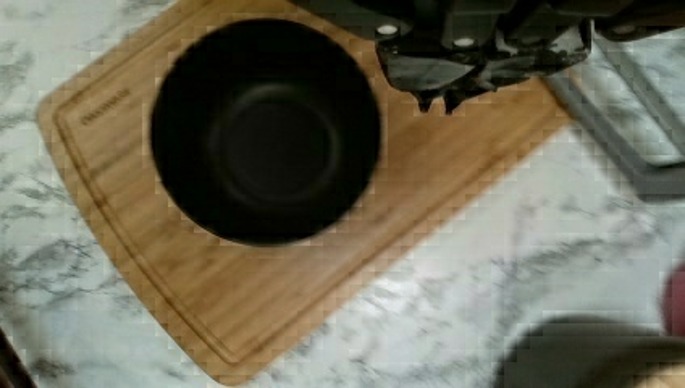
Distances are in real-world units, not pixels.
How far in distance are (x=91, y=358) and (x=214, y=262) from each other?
133mm

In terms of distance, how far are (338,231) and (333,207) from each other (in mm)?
33

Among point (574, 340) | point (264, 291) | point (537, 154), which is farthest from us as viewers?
point (537, 154)

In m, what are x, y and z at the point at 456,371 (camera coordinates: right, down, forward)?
(0.089, 0.153, 0.421)

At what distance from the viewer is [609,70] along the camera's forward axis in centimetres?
45.6

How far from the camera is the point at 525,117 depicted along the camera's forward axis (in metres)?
0.44

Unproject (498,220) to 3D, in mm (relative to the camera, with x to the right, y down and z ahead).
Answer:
(130, 28, 437)

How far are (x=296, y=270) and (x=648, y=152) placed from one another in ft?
1.07

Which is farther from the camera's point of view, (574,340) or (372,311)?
(372,311)

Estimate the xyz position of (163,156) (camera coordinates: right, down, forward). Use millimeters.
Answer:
(-137, -24, 369)

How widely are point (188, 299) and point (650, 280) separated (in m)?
0.40

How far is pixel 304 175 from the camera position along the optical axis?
1.397 ft

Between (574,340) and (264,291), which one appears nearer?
(574,340)

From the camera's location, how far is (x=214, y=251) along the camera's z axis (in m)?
0.42

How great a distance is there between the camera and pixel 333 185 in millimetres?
420

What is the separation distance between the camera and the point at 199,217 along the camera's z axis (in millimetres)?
359

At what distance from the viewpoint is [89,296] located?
0.43 metres

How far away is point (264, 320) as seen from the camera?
40.8 cm

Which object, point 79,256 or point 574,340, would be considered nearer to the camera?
point 574,340

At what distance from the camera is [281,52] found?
404mm

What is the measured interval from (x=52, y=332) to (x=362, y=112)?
1.054ft

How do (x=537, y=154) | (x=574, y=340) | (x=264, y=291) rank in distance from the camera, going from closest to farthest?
(x=574, y=340) < (x=264, y=291) < (x=537, y=154)

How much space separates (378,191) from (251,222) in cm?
11.1
